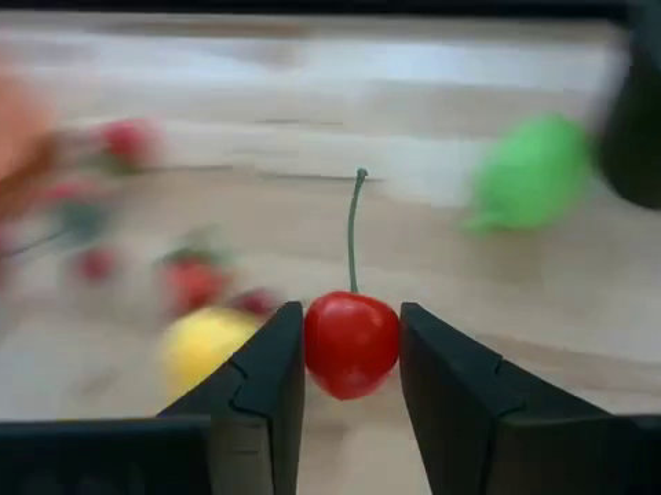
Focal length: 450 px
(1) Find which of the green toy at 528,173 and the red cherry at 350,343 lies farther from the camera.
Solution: The green toy
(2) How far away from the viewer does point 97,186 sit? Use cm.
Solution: About 31 cm
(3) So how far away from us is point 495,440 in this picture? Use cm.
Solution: About 6 cm
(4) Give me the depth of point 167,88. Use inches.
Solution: About 13 in
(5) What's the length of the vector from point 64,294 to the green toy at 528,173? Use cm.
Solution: About 29 cm
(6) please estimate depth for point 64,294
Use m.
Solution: About 0.28 m
